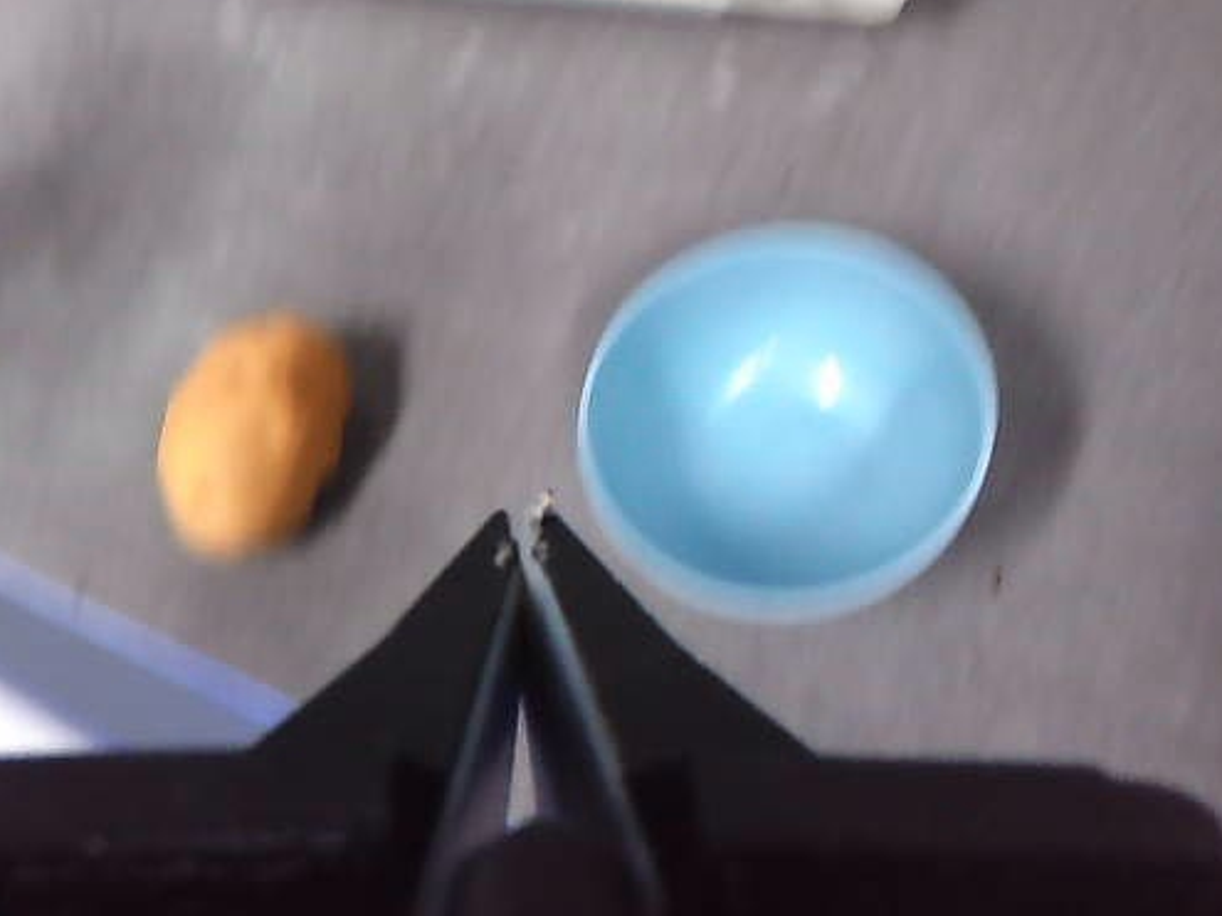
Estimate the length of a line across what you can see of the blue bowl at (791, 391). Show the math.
Actual span ≈ 12.3 cm
Opposite edges: (578, 422), (996, 422)
Span in the image = 996 - 578 = 418 px
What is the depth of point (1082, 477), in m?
0.34
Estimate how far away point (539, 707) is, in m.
0.11
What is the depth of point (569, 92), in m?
0.48
